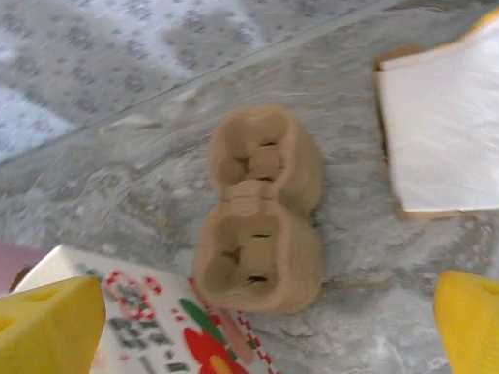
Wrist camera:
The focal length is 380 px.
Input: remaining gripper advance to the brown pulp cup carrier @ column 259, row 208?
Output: I'd say 0.250 m.
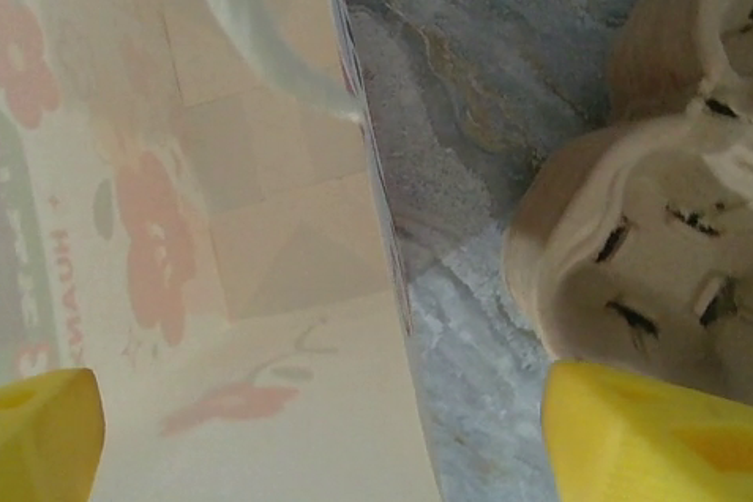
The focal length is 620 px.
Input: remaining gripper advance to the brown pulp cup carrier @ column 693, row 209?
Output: I'd say 0.144 m.
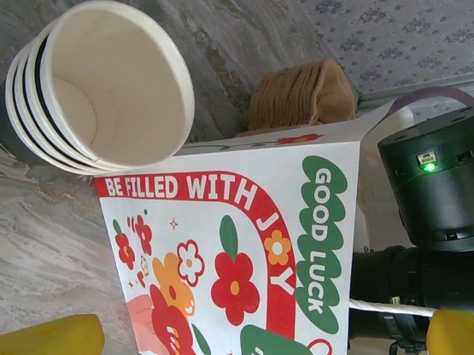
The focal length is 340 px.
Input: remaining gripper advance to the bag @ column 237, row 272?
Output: I'd say 0.109 m.
